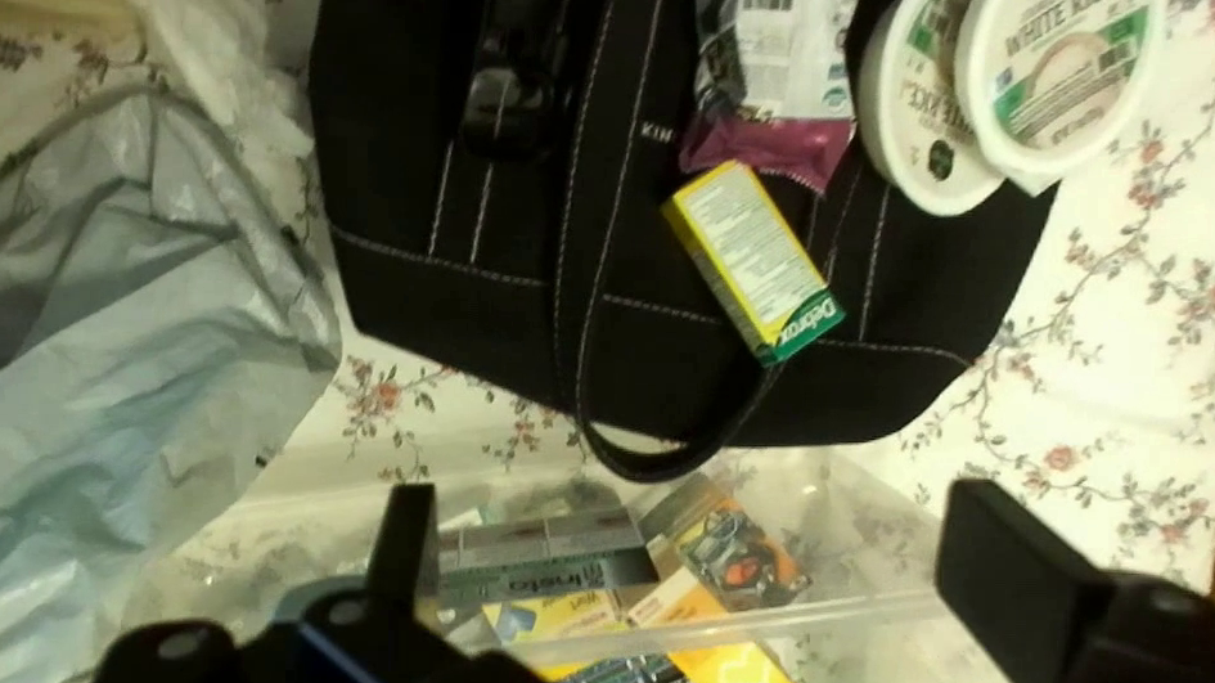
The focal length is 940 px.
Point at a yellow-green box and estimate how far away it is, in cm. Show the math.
Location: (750, 266)
Edges: (697, 177), (806, 345)
Span in pixels = sqrt((806 - 697)^2 + (345 - 177)^2) = 200 px
True span ≈ 10.5 cm
Depth = focal length * true span / span in pixels = 940 * 10.5 / 200 = 49.4 cm
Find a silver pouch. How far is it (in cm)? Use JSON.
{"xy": [795, 26], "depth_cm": 45.4}
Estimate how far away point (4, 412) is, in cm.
41.1
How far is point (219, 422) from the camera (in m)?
0.458
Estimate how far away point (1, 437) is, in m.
0.406
